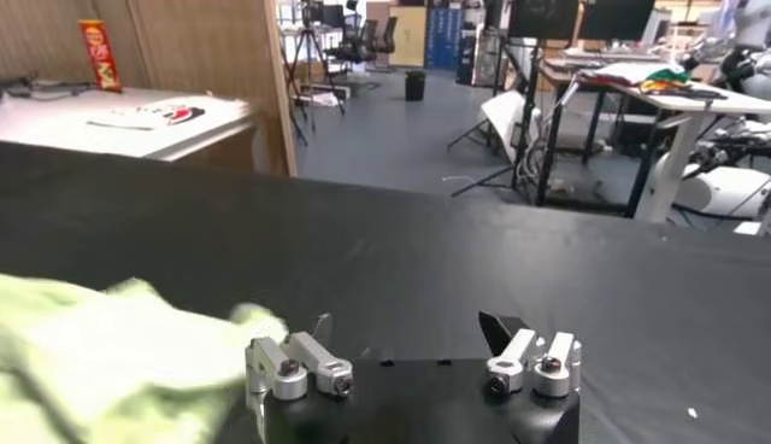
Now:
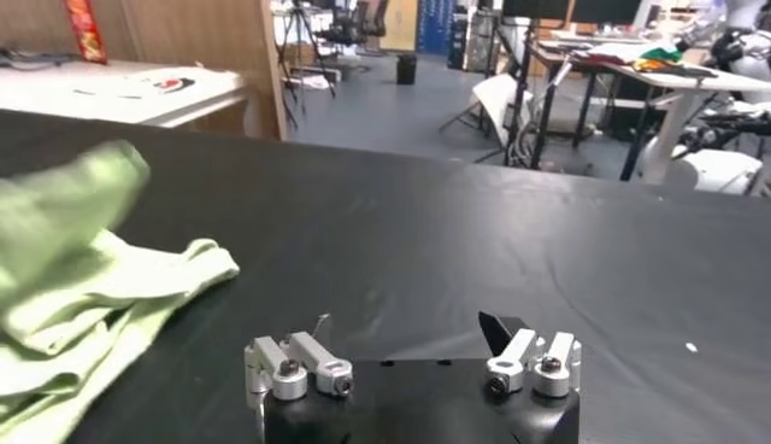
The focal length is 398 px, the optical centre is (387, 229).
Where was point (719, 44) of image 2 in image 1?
[729, 61]
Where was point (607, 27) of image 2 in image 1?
[615, 43]
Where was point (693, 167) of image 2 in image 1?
[706, 184]
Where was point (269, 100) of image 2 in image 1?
[277, 127]
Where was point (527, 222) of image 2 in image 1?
[527, 267]
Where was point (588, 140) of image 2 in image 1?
[597, 156]
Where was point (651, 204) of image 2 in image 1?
[654, 245]
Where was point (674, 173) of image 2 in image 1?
[685, 192]
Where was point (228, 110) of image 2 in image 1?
[237, 137]
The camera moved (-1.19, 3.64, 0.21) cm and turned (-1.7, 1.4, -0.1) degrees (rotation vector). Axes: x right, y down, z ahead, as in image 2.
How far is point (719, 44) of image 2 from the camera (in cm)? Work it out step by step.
In image 1: (729, 61)
Lens distortion: small
With the camera's turn undone = (729, 61) rotated by (1.7, -1.4, 0.1) degrees = (717, 51)
Disparity in y = 51 − 44 = 7 px, too small to triangulate
Depth ≈ 207.2 cm
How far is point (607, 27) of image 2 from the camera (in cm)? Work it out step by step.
In image 1: (615, 43)
Lens distortion: small
With the camera's turn undone = (615, 43) rotated by (1.7, -1.4, 0.1) degrees = (606, 31)
Disparity in y = 31 − 27 = 4 px, too small to triangulate
Depth ≈ 347.9 cm
